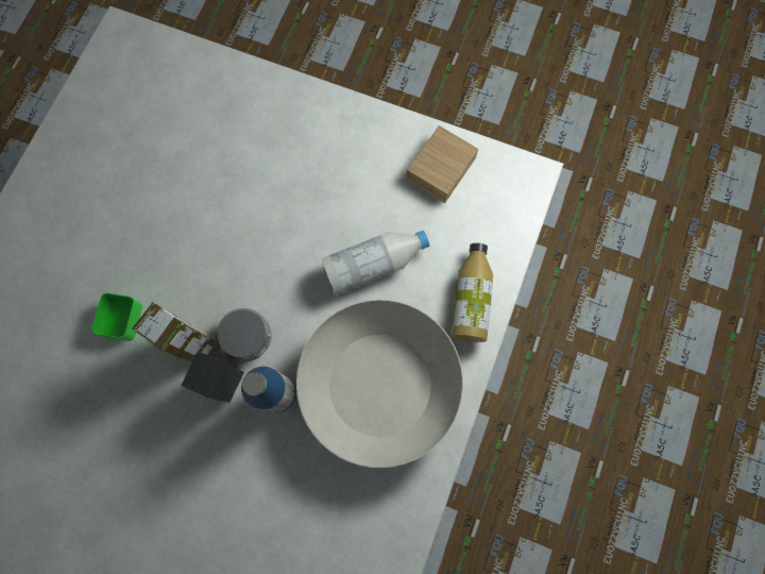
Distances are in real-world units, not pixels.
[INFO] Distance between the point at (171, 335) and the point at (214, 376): 8.5cm
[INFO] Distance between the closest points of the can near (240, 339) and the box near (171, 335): 0.7cm
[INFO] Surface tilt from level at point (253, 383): 0°
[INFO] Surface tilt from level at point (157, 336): 0°
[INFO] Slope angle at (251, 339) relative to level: 0°
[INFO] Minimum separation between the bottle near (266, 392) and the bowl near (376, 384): 1.1cm
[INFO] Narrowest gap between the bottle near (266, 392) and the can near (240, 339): 3.7cm
